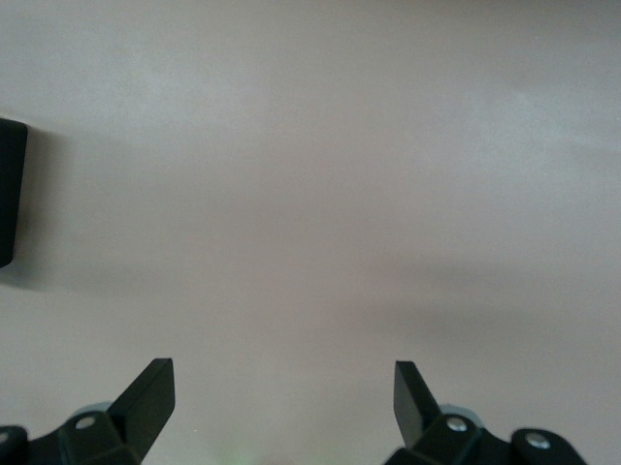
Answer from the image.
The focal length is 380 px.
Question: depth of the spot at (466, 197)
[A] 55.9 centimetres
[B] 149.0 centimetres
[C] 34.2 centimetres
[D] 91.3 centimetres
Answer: A

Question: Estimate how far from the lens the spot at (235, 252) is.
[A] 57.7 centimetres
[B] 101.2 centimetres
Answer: A

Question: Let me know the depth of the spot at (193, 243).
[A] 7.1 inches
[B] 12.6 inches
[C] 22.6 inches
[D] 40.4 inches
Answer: C

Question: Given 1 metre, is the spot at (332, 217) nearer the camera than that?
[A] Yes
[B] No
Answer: A

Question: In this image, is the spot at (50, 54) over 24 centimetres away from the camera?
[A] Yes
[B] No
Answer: A

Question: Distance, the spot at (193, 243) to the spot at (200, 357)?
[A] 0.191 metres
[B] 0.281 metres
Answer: A

